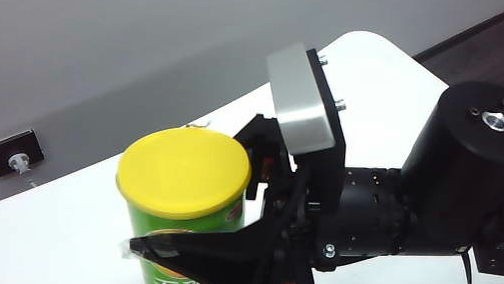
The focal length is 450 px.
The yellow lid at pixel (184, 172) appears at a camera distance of 23.9 centimeters.
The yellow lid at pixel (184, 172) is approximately 6.9 centimeters in width.
